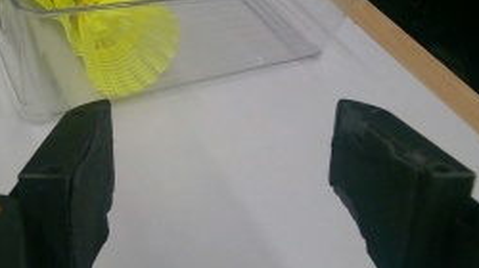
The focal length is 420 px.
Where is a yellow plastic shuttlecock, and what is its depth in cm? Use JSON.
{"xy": [123, 39], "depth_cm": 22.5}
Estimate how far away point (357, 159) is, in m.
0.09
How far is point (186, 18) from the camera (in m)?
0.23
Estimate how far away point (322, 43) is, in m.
0.34
